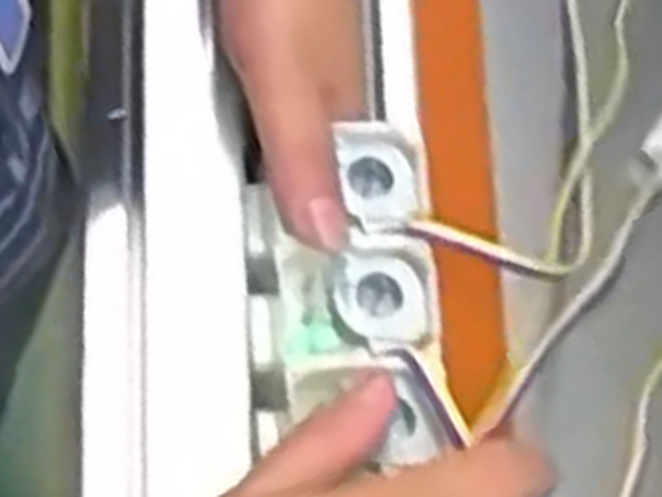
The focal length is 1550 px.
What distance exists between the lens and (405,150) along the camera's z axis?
0.443m

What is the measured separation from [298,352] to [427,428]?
0.132ft

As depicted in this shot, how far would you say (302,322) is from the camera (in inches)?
16.85

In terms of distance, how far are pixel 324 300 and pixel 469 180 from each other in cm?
5.3

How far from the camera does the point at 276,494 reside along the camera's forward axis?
0.374 m

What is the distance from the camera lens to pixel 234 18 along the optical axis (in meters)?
0.427

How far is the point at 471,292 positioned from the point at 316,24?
86 mm

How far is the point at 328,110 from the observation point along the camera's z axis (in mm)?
426

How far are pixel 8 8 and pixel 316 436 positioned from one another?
0.129m

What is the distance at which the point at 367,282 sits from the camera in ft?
1.431

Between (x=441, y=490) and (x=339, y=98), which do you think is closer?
(x=441, y=490)

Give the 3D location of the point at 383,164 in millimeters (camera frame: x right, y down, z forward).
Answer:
(15, -24, 444)

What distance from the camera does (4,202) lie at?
14.58 inches

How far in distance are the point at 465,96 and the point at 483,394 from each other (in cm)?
9.1

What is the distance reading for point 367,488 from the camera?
1.227 feet

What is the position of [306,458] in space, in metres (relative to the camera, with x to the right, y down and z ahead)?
(-0.006, 0.052, 0.383)

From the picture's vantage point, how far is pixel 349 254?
430mm

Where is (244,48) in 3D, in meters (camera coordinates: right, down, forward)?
(-0.024, -0.054, 0.424)

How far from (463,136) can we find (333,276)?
57 mm
